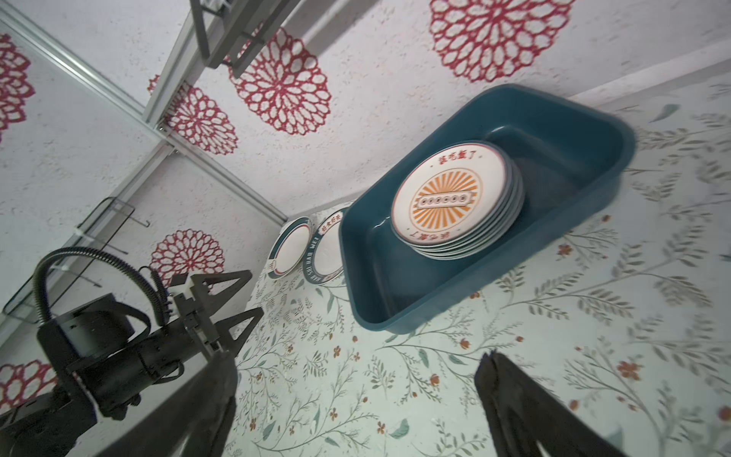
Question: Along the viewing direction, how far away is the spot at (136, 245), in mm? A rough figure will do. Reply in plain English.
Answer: Around 600 millimeters.

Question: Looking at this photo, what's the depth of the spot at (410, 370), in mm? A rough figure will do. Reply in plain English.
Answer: Depth: 326 millimeters.

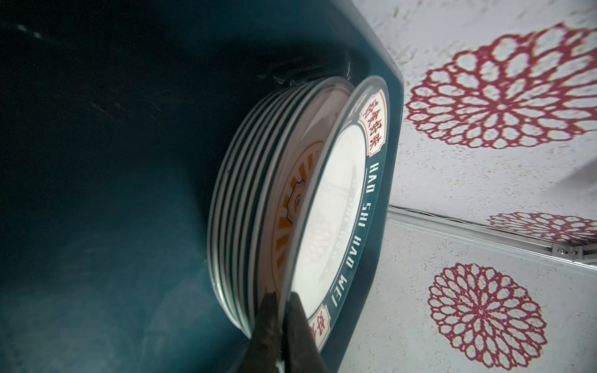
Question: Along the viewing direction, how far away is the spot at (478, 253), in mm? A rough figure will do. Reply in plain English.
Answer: Around 539 millimeters.

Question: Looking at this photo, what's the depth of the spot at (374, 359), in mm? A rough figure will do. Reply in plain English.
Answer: Depth: 576 millimeters.

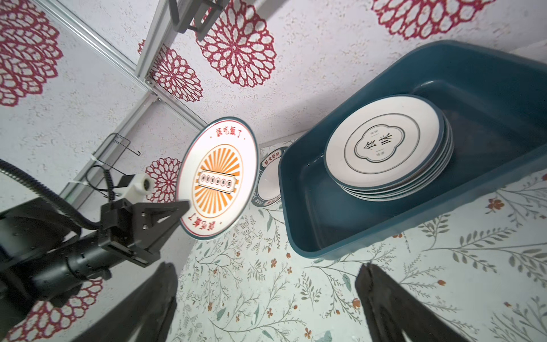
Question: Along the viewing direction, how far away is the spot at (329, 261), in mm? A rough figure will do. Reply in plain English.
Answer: Around 320 millimeters.

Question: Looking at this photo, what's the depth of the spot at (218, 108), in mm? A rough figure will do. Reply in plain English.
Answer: Depth: 673 millimeters.

